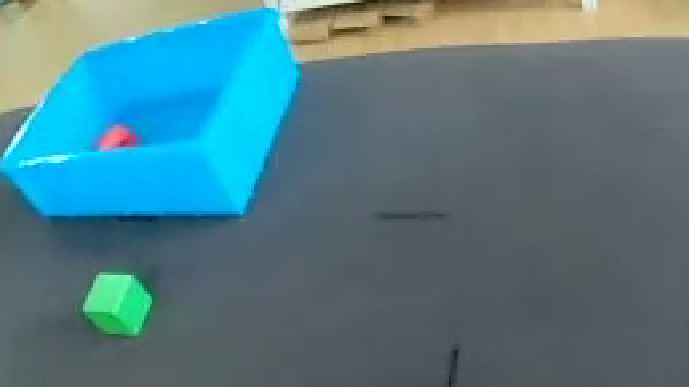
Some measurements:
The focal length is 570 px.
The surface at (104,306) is 1.1 in above the table.
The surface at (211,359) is 0.0 in above the table.
